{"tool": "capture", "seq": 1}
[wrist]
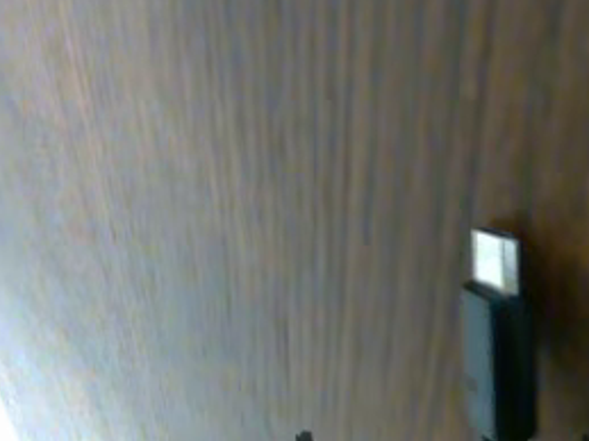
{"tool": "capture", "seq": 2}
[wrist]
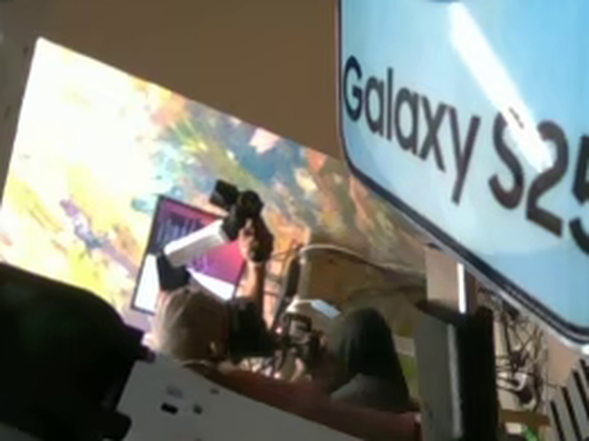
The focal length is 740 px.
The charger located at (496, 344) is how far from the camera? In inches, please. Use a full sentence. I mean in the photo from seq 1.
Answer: The charger located at (496, 344) has a depth from the camera of 3.7 inches.
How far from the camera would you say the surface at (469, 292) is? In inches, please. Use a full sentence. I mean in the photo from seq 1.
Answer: The distance from the camera to the surface at (469, 292) is 3.8 inches.
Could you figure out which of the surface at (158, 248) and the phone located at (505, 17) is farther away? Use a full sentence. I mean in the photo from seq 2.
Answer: For the surface at (158, 248) versus the phone located at (505, 17), the deeper object is the surface at (158, 248).
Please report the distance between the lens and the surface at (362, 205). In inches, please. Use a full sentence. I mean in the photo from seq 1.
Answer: The range from the camera to the surface at (362, 205) is 4.5 inches.
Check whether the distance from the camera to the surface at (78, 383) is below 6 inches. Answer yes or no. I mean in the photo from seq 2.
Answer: no
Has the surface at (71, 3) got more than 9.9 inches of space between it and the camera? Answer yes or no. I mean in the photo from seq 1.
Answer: no
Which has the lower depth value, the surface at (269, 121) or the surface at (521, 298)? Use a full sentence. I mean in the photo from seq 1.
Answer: Weighing the surface at (269, 121) against the surface at (521, 298) for camera distance, the nearer is the surface at (521, 298).
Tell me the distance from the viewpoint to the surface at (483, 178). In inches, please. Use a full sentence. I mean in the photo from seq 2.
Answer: From where the picture was taken, the surface at (483, 178) is about 2.6 inches away.
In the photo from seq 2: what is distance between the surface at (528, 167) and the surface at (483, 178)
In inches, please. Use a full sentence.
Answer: The segment joining the surface at (528, 167) and the surface at (483, 178) has a length of 0.3 inches.
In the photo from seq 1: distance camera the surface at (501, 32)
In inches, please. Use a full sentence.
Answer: Measured from the camera, the surface at (501, 32) is 3.2 inches away.
